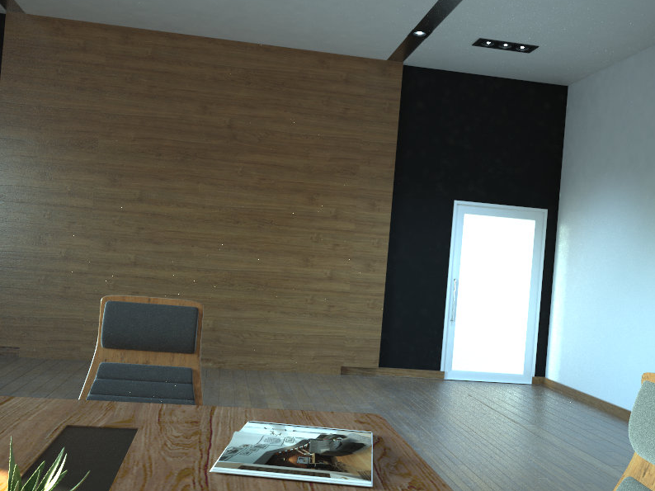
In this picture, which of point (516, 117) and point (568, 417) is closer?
point (568, 417)

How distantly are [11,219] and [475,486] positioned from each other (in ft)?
19.2

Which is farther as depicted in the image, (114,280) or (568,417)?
(114,280)

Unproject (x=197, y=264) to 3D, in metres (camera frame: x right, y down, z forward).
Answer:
(-1.46, 0.21, 8.27)

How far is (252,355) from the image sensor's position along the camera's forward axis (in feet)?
27.4

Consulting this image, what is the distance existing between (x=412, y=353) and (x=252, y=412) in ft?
21.1

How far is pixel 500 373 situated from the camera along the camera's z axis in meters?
8.87

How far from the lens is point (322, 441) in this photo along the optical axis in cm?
199

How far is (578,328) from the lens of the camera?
324 inches

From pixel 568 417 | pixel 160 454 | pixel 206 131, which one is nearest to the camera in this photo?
pixel 160 454

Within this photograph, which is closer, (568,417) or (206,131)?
(568,417)

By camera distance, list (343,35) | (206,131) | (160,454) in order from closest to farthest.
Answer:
1. (160,454)
2. (343,35)
3. (206,131)

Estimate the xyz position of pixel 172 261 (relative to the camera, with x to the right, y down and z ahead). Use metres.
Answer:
(-1.73, 0.18, 8.23)

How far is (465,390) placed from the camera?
8066mm

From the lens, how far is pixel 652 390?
172 cm

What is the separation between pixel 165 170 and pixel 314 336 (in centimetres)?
253

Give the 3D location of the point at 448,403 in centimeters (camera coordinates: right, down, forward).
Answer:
(120, 157, 719)

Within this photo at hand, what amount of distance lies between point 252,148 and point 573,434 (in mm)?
4570

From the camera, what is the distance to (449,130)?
8.79m

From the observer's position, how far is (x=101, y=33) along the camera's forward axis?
814 centimetres

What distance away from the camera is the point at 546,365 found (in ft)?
29.4

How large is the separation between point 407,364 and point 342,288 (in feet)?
4.03

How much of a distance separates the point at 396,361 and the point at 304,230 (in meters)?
1.91
